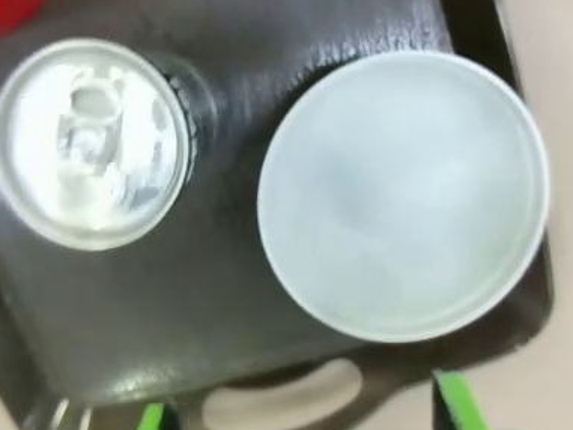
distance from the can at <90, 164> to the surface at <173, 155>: 2.2 cm
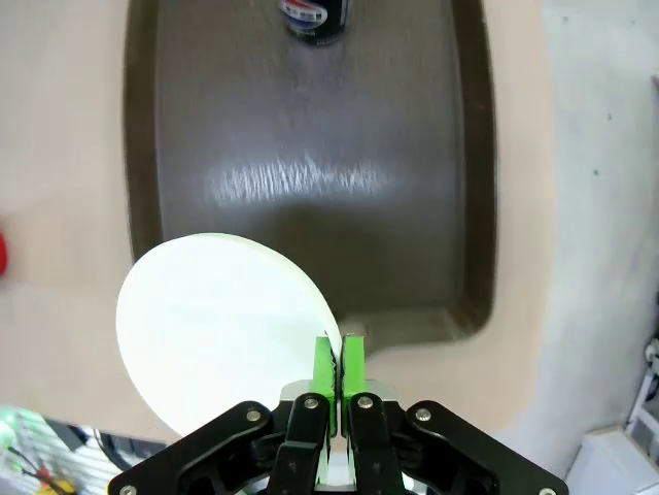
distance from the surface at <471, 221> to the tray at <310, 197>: 12.9 cm
